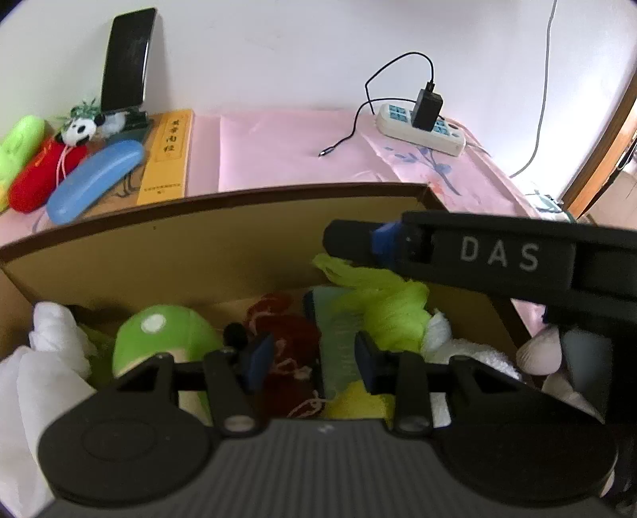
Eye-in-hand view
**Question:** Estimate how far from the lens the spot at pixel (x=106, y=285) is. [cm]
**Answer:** About 15.8 centimetres

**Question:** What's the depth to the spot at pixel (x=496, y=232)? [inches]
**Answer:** About 2.2 inches

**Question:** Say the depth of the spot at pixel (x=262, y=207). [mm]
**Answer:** About 170 millimetres

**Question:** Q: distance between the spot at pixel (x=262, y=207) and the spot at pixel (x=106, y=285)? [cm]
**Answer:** About 12.0 centimetres

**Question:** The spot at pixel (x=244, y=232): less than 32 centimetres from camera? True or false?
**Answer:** True

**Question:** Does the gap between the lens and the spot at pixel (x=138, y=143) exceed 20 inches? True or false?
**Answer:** False

